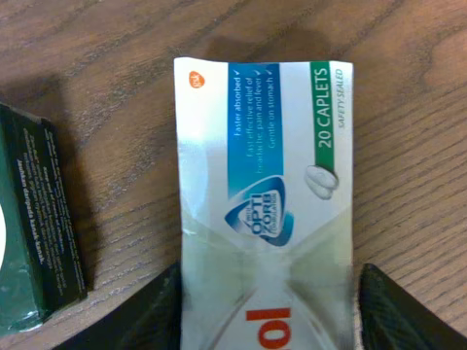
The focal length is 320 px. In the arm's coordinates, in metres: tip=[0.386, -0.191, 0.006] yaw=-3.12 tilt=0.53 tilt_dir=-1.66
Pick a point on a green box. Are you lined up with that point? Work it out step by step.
Green box: pixel (24, 277)
Where the gripper would land: (272, 289)
Error right in the image ≈ -0.066 m
Error up in the image ≈ 0.005 m
Image right, in the arm's axes = (cos(yaw), sin(yaw)) = (cos(-3.12), sin(-3.12)) = (-1.000, -0.022)
Image up, in the arm's axes = (-sin(yaw), cos(yaw)) = (0.022, -1.000)
Move = error right × image right + error up × image up = -0.066 × (-1.000, -0.022) + 0.005 × (0.022, -1.000) = (0.066, -0.004) m
Target = tip + move = (0.386, -0.191) + (0.066, -0.004) = (0.452, -0.195) m
Distance to move = √(0.066² + (-0.004)²) = 0.066 m
Lined up (within 0.02 m)? 0.066 ≥ 0.02, so no
